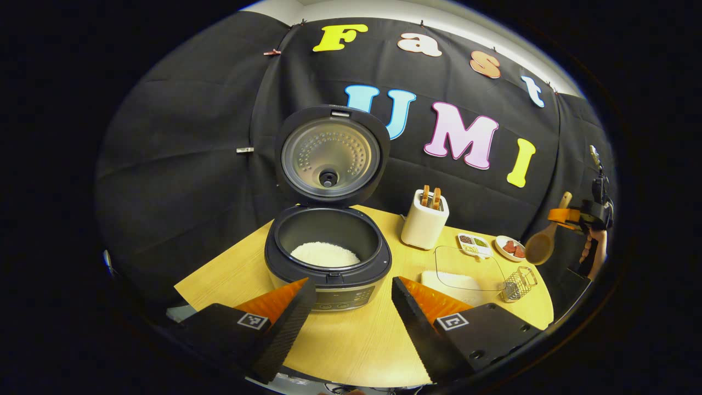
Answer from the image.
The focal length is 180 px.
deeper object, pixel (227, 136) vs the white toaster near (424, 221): Pixel (227, 136)
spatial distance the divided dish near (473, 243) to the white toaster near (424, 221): 31.3 cm
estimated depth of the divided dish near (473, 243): 58.6 cm
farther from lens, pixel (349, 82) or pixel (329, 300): Pixel (349, 82)
